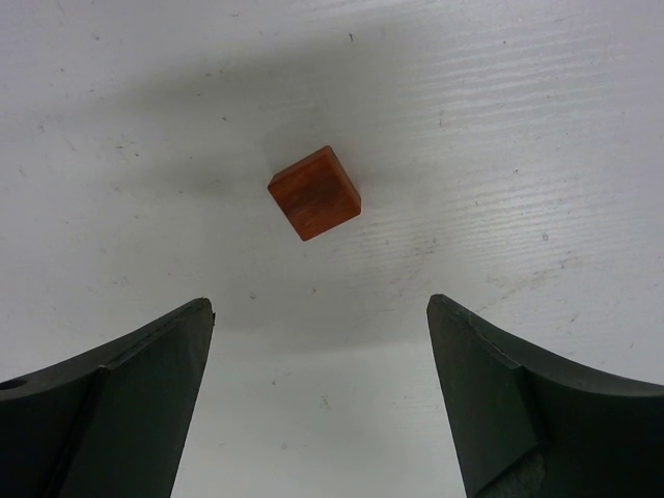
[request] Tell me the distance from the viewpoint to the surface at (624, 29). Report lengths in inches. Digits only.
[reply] 6
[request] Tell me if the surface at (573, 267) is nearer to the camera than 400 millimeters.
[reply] Yep.
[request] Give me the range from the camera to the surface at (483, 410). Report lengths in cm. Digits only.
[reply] 9
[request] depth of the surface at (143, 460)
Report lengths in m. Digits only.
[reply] 0.10
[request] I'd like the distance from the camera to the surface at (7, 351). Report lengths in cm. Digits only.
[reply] 25
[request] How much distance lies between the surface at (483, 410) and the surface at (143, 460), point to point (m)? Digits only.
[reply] 0.08
